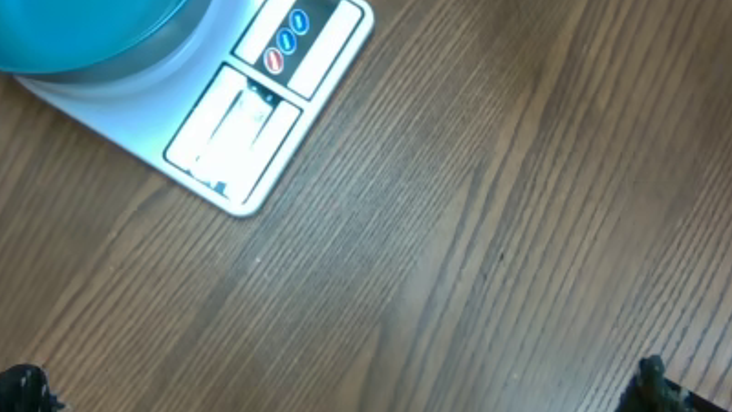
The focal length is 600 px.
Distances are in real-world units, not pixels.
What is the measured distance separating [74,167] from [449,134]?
22.9 centimetres

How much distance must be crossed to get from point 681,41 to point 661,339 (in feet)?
0.61

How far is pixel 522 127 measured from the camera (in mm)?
367

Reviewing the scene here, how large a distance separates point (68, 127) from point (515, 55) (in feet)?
0.92

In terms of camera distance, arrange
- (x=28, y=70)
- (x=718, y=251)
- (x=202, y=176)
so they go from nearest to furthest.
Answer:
1. (x=28, y=70)
2. (x=202, y=176)
3. (x=718, y=251)

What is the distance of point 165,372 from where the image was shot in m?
0.34

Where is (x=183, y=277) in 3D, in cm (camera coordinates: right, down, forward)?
(-10.7, 4.2, 34.5)

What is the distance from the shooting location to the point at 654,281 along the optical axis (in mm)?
355

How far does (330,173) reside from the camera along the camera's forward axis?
1.176ft

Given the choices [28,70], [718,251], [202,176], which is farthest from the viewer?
[718,251]

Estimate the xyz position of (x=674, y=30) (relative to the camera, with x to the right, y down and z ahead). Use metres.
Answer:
(0.196, -0.112, 0.380)

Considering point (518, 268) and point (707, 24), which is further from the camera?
point (707, 24)

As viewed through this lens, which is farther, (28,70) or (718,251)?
(718,251)

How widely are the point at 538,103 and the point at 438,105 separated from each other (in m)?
0.06

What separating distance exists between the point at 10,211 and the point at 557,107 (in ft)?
1.11

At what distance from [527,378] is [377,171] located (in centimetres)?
14.7

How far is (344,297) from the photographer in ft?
1.14

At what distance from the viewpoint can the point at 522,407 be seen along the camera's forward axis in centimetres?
34.1

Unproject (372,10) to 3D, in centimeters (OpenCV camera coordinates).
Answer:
(0.4, -12.5, 37.6)

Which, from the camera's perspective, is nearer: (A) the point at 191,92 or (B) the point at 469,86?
(A) the point at 191,92

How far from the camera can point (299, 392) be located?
338 mm

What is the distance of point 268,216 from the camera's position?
0.35 m

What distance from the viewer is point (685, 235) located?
360 mm
